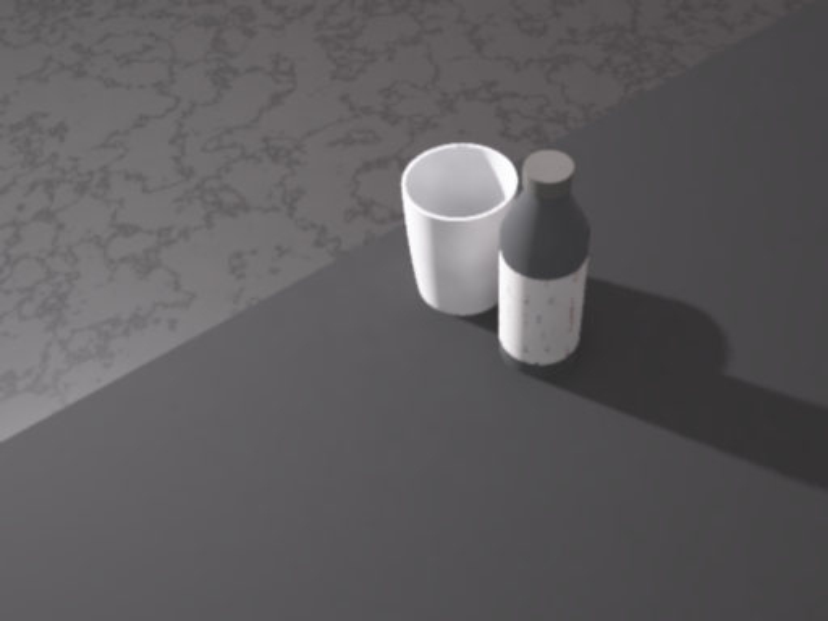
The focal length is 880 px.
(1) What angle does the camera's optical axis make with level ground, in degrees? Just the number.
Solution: 49
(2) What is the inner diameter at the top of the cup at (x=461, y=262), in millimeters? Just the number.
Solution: 78
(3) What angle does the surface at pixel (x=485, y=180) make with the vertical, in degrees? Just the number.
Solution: 1
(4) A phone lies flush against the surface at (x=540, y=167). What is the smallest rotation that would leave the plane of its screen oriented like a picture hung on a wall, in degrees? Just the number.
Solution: 90
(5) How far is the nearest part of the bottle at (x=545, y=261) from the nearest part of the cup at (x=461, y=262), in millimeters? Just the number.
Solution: 18
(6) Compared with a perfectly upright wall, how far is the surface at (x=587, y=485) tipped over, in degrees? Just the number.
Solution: 90
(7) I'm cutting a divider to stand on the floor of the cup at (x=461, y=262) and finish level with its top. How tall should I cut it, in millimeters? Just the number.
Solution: 102
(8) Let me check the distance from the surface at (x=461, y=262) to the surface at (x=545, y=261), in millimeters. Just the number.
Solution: 97
